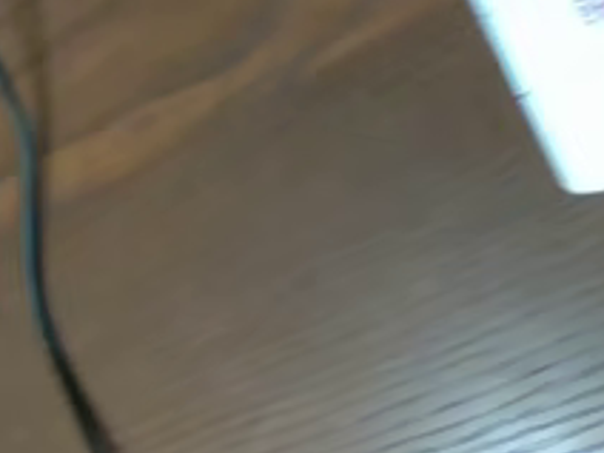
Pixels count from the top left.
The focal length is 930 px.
(1) How far do you reckon pixel (95,331) is from pixel (311,448) in centimeters? A rough figure will do. Return JSON.
Solution: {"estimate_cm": 9}
(2) If you measured from the camera, would pixel (585,237) or pixel (55,445) be closer? Return JSON.
Solution: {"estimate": "pixel (585,237)"}
(3) Straight-line distance, pixel (106,300) to pixel (55,445) in centimeters? A rough figure will do. Return JSON.
Solution: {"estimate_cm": 7}
(4) If I drew a straight line from pixel (272,357) to pixel (585,237), how long would it be in centimeters? A rough figure will do. Return JSON.
Solution: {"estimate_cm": 11}
(5) What depth would a depth sensor at the camera report for pixel (106,300) in centimeters? A rough figure will do. Return JSON.
Solution: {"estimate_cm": 32}
(6) From this vantage point, how far off is pixel (263,178) in centimeters? A rough figure will do. Return JSON.
Solution: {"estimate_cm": 29}
